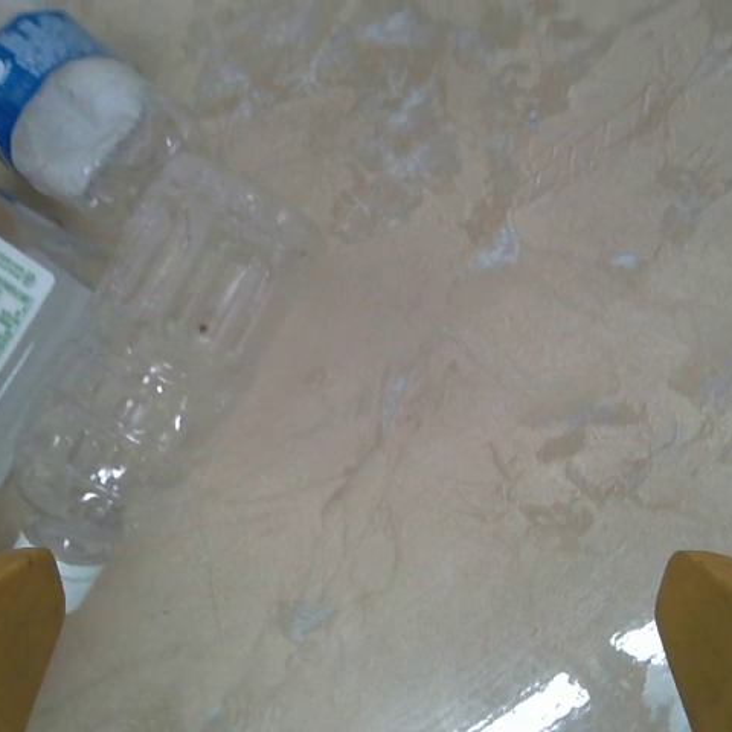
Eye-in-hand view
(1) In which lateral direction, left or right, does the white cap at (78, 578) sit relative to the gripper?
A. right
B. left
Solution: B
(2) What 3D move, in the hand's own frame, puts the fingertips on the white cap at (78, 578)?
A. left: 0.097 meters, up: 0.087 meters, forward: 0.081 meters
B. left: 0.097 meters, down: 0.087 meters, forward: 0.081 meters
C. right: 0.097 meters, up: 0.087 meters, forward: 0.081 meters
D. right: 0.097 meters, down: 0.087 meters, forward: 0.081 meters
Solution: B
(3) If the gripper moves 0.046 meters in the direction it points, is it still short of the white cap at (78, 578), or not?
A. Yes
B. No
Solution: A
